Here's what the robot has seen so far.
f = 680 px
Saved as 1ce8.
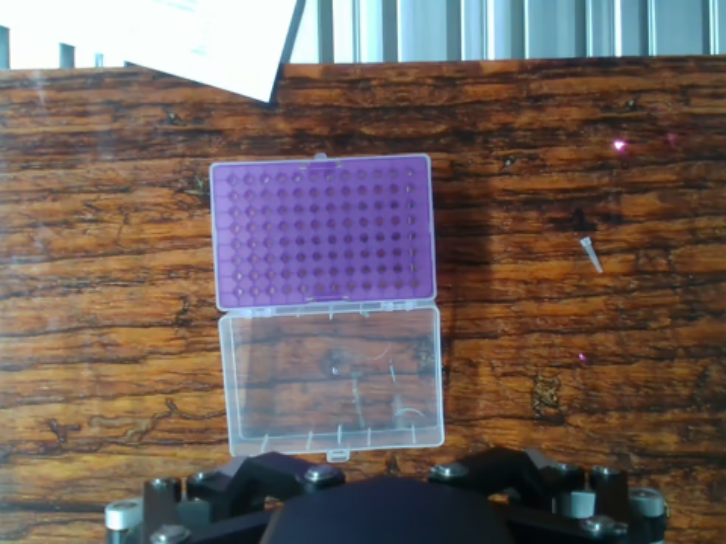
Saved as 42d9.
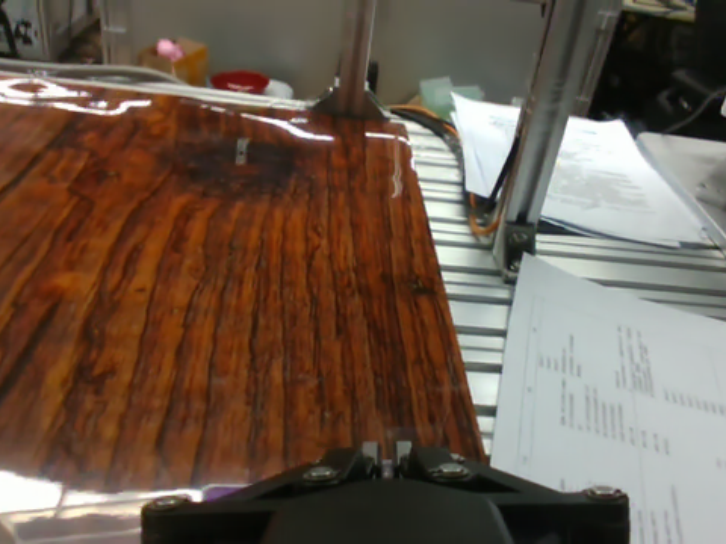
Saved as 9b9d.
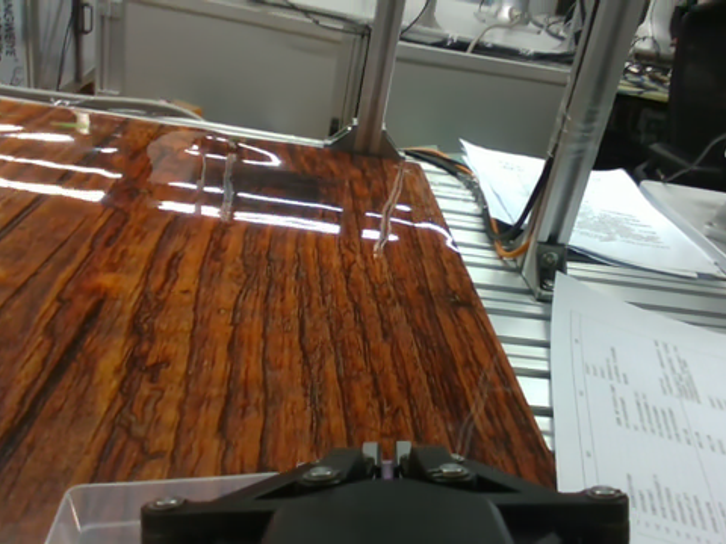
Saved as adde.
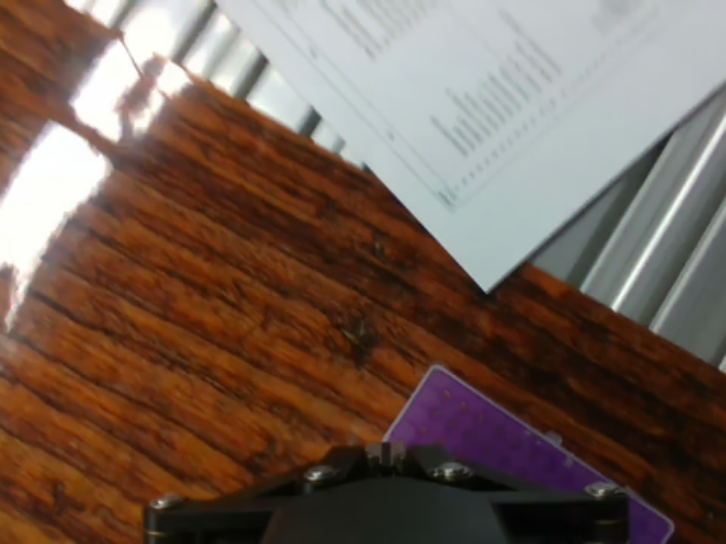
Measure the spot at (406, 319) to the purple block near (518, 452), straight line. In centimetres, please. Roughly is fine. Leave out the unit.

9

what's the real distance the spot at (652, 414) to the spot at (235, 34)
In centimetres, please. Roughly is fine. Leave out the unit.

29

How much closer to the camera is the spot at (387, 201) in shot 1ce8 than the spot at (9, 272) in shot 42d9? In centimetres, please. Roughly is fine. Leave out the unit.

9

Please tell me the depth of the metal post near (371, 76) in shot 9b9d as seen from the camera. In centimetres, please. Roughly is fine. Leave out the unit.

78

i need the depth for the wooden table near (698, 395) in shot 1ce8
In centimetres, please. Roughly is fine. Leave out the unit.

42

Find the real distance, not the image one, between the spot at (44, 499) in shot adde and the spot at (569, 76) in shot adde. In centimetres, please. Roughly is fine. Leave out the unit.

34

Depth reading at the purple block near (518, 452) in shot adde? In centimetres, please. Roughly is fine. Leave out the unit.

29

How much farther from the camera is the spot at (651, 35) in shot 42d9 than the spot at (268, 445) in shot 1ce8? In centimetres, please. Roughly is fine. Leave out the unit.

212

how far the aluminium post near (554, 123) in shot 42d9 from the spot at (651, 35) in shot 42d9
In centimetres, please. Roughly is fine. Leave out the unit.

238

